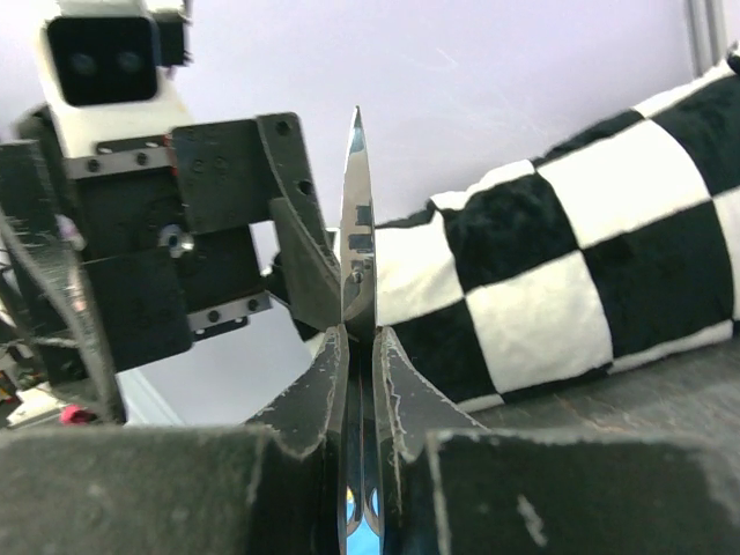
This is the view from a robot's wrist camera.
Q: Pixel (184, 386) and pixel (723, 145): distance (centimetres)? Roughly is fine. Say it as you would aloud.
A: Eighty-six centimetres.
Q: Where along the depth axis is pixel (382, 56), counting from the camera (centimetres)? Roughly is fine. Say it as you would aloud.
A: Sixty-nine centimetres.
Q: Has pixel (562, 246) got more than 70 centimetres of space between it and the camera? Reply YES or NO.
A: NO.
Q: Identify whichever of pixel (723, 145) and pixel (228, 102) lies farther from the camera.
A: Pixel (228, 102).
Q: Depth of pixel (503, 118) from the viewer (centimetres)? Roughly is fine. Say it as you would aloud.
A: Seventy-two centimetres.
Q: Relative to the camera, is pixel (184, 386) farther off than pixel (482, 287)? Reply YES or NO.
A: YES.
